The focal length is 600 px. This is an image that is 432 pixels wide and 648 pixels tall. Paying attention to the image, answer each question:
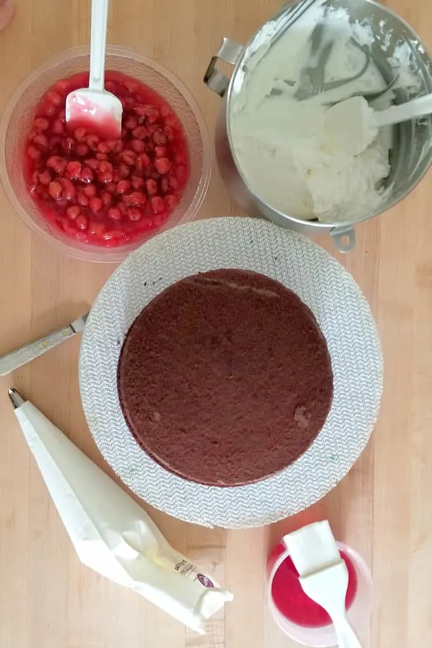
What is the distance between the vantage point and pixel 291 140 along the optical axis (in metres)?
0.78

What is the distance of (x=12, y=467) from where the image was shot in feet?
2.87

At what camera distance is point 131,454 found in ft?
2.70

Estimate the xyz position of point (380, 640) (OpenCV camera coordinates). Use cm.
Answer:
(25, 49, 93)

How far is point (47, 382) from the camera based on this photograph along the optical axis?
88cm

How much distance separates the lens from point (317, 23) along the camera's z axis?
0.77 meters

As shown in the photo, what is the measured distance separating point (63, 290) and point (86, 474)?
268mm

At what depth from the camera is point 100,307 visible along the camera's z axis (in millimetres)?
807

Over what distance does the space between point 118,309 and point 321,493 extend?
38cm

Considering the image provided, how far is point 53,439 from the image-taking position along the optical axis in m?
0.85

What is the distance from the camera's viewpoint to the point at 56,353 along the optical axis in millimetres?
878

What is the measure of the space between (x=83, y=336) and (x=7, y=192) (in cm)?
23

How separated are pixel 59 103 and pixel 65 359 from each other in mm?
361

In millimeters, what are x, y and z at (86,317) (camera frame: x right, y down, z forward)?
(-187, -9, 867)

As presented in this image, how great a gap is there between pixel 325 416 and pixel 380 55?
0.48 meters

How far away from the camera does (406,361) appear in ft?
3.05

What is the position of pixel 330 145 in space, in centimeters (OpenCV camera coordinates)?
(15, -23, 78)

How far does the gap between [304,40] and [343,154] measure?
0.51 ft
